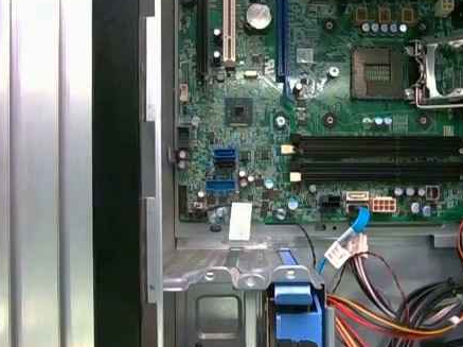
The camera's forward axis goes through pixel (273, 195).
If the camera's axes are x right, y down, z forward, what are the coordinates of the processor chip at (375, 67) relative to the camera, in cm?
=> (8.1, -10.1, 33.0)
